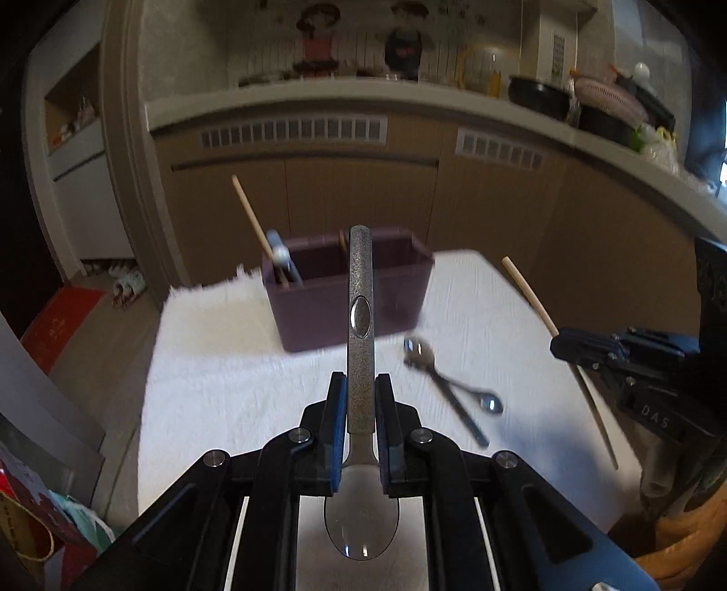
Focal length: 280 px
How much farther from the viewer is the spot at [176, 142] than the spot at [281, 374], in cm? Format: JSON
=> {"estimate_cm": 34.9}
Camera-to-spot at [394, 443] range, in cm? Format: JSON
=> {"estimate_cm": 7.8}
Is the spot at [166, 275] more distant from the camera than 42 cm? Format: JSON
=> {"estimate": true}
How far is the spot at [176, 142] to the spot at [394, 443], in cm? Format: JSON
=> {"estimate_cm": 105.3}
